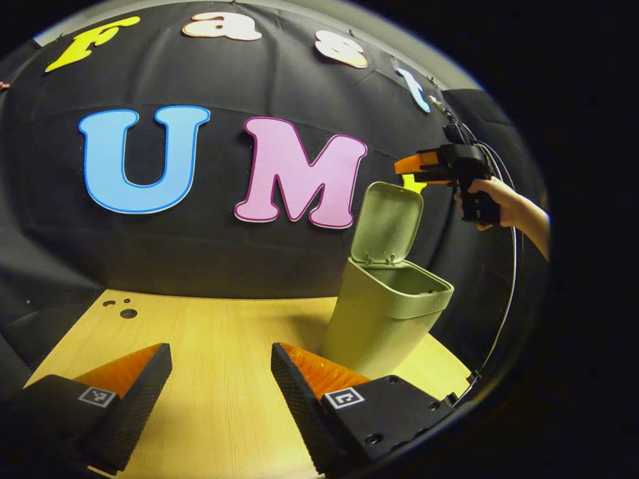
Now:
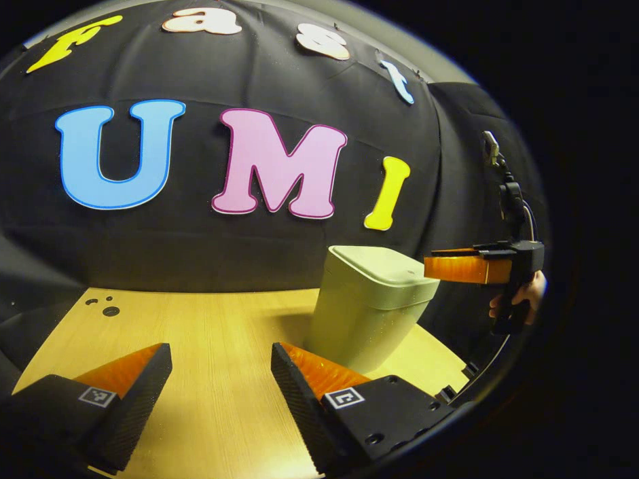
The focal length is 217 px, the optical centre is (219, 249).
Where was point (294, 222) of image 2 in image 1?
[314, 231]
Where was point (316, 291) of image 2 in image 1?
[333, 300]
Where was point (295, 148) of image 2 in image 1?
[317, 158]
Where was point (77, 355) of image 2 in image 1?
[91, 356]
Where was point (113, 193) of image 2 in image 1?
[137, 198]
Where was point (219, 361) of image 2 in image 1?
[235, 366]
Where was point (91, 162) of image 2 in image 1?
[115, 165]
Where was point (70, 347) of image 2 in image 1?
[86, 348]
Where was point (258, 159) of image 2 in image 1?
[281, 168]
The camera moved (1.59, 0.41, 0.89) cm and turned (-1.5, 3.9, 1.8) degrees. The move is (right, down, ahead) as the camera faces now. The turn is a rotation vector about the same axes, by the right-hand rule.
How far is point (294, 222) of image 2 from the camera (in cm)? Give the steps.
Same point in image 1: (314, 231)
Lens distortion: too large to triangulate
Depth ≈ 56.4 cm
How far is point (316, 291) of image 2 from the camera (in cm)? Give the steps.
Same point in image 1: (333, 300)
Lens distortion: too large to triangulate
Depth ≈ 74.4 cm
